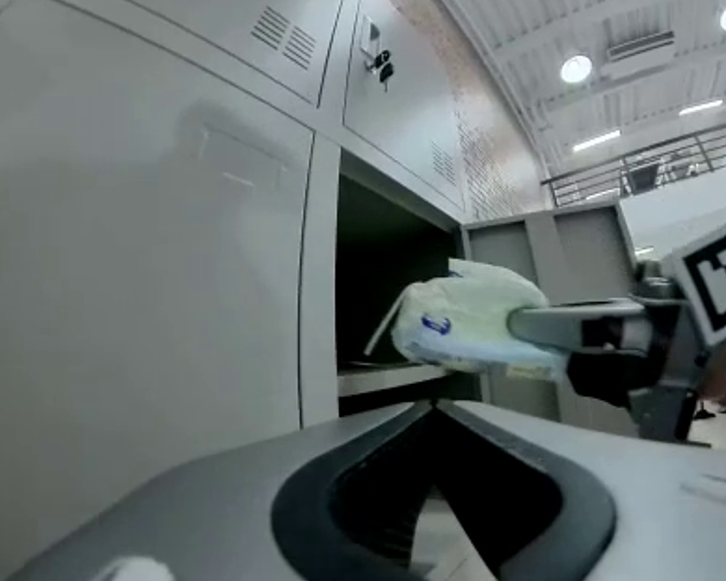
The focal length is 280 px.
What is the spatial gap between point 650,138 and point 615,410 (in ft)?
19.081

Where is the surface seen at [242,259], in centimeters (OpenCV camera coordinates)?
(-7.5, -1.8, 17.5)

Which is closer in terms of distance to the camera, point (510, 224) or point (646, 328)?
point (646, 328)

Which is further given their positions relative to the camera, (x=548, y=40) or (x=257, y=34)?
(x=548, y=40)

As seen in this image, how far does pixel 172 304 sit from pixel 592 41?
5.373 m

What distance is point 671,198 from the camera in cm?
246.8

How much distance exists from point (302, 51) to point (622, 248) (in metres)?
0.487

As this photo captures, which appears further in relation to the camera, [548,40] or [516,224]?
[548,40]

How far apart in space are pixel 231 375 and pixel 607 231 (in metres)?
0.486

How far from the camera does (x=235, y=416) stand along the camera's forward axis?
0.152 metres

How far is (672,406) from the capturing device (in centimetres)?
11.0

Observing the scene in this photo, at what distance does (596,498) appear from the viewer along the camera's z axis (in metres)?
0.037

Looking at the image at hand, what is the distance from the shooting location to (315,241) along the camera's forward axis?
0.217 meters

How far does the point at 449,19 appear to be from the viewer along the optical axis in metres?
2.359

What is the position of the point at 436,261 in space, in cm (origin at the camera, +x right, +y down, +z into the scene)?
(12.2, -4.9, 45.8)

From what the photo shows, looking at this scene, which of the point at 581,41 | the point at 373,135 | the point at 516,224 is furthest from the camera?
the point at 581,41

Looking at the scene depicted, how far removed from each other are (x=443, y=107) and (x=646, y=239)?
4518 mm

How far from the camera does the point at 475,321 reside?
8.32 inches

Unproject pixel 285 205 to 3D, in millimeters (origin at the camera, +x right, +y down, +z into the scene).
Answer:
(-58, -61, 203)

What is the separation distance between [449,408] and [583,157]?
6.011m

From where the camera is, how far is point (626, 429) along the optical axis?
253 mm

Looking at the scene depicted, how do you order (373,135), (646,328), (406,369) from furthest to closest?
(406,369)
(373,135)
(646,328)

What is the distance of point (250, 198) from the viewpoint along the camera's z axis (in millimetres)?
184
